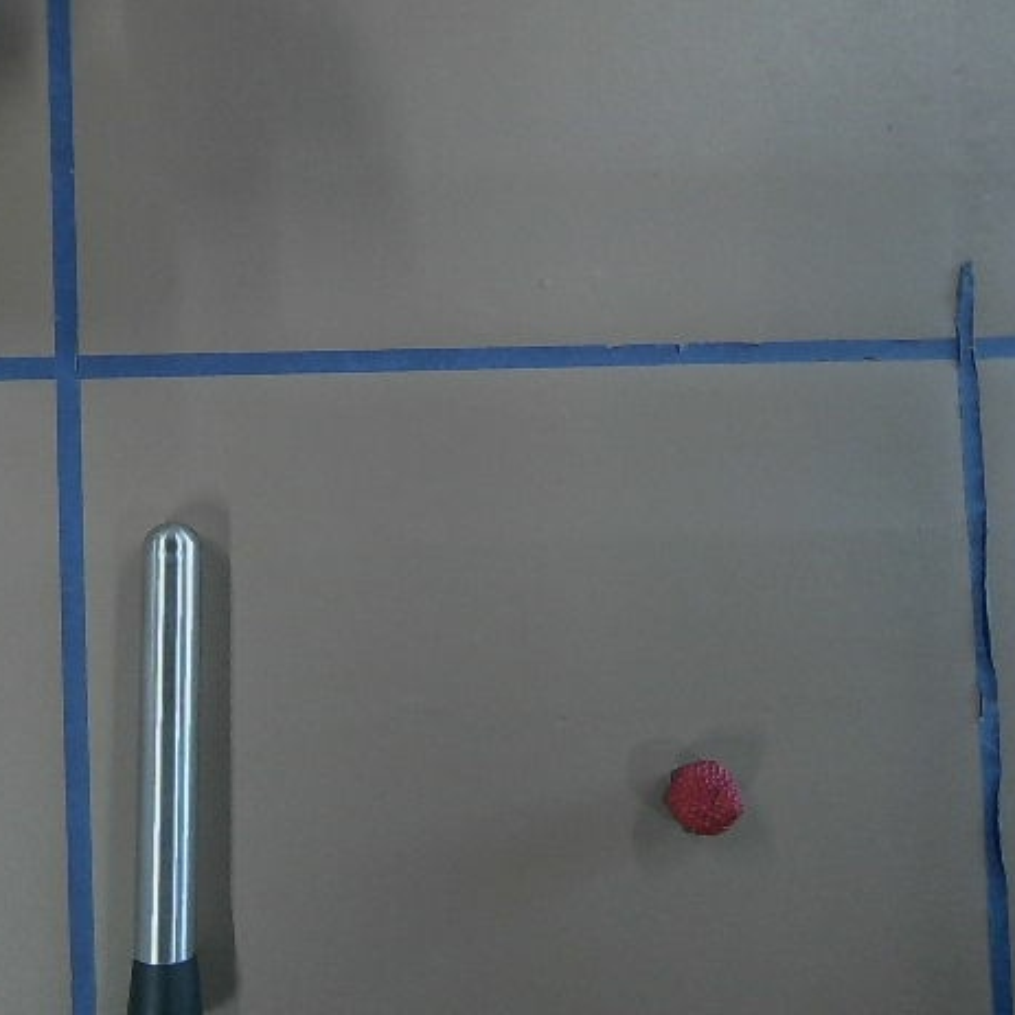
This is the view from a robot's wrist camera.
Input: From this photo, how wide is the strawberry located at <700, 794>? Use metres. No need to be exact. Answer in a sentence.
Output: To fit around the strawberry located at <700, 794>, the fingers should spread 0.03 metres.
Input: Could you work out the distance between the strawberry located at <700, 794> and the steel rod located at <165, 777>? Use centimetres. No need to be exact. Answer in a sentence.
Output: Measured point to point, the strawberry located at <700, 794> and the steel rod located at <165, 777> are 22 centimetres apart.
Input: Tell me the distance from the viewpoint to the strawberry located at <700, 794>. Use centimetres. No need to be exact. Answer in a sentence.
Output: From the viewpoint of this photo, the strawberry located at <700, 794> is 42 centimetres away.
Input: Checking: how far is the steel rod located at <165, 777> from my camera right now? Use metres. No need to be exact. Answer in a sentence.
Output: Measured from the camera, the steel rod located at <165, 777> is 0.41 metres away.
